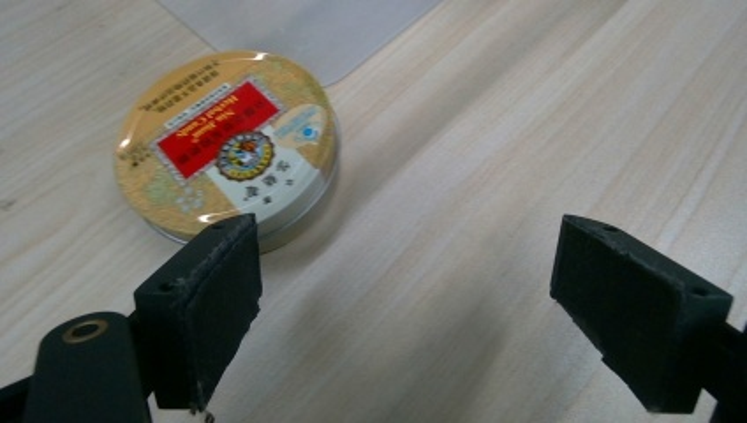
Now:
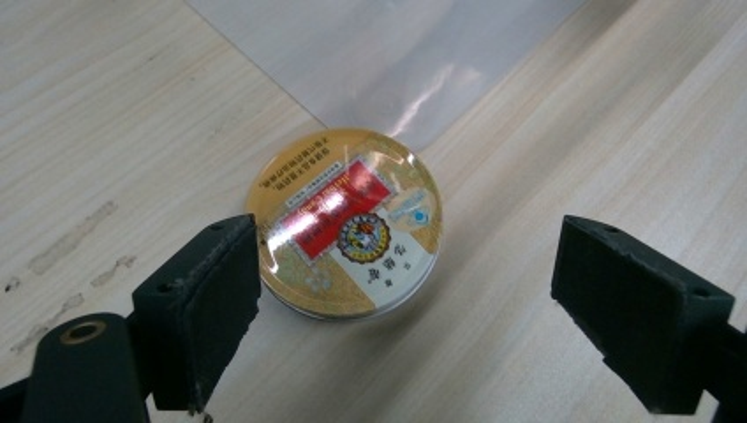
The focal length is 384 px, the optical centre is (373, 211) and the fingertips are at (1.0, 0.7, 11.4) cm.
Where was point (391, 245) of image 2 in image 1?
[274, 162]
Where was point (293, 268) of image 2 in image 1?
[164, 189]
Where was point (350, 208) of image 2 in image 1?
[233, 127]
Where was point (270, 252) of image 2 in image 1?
[141, 174]
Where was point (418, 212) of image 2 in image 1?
[307, 128]
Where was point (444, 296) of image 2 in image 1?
[347, 230]
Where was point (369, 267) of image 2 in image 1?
[247, 184]
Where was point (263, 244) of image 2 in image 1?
[135, 166]
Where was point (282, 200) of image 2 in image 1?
[162, 121]
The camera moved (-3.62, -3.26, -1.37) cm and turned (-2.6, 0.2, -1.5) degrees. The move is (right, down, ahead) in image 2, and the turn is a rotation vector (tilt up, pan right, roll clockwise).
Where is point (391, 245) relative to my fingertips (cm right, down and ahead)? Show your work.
Match in image 1: (274, 162)
Lens distortion: small
With the camera's turn undone = (274, 162) rotated by (2.6, -0.2, 1.5) degrees = (273, 142)
Shift in x = 273 - 391 = -118 px
Pixels from centre = 273 - 373 = -100 px
Depth = (focal length * move right - pixels from centre * move ahead) / shift = (384 * (-3.62) - (-100) * (-1.37)) / (-118) = (-1390.08 - 137) / (-118) = -1527.08 / (-118) = 12.9 cm
Right of the camera = (x - centre x) * depth / focal length = (391 - 373) * 12.9 / 384 = 0.6 cm
Down from the camera = (y - centre y) * depth / focal length = (245 - 211) * 12.9 / 384 = 1.1 cm
Offset = (right, down, depth) - fingertips = (0.6, 1.1, 12.9) - (1.0, 0.7, 11.4) = (-0.4, 0.4, 1.5) cm
Between the fingers? maybe
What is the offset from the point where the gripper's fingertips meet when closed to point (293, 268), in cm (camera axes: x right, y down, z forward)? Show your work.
Match in image 1: (164, 189)
Lens distortion: small
With the camera's turn undone = (164, 189) rotated by (2.6, -0.2, 1.5) degrees = (162, 166)
Shift in x = 162 - 293 = -131 px
Pixels from centre = 162 - 373 = -211 px
Depth = (focal length * move right - pixels from centre * move ahead) / shift = (384 * (-3.62) - (-211) * (-1.37)) / (-131) = (-1390.08 - 289.07) / (-131) = -1679.15 / (-131) = 12.8 cm
Right of the camera = (x - centre x) * depth / focal length = (293 - 373) * 12.8 / 384 = -2.7 cm
Down from the camera = (y - centre y) * depth / focal length = (268 - 211) * 12.8 / 384 = 1.9 cm
Offset = (right, down, depth) - fingertips = (-2.7, 1.9, 12.8) - (1.0, 0.7, 11.4) = (-3.7, 1.2, 1.4) cm
Between the fingers? maybe
